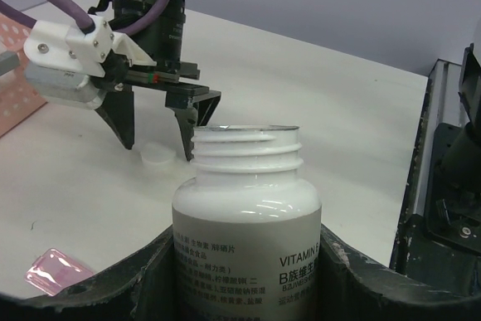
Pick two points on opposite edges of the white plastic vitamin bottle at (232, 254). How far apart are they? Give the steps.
Physical size ≈ 4.3 cm
Edges: (177, 254), (317, 254)
Apparent size = 317 − 177 = 140 px
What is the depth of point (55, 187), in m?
0.322
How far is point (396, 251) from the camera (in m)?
0.303
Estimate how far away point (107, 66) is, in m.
0.204
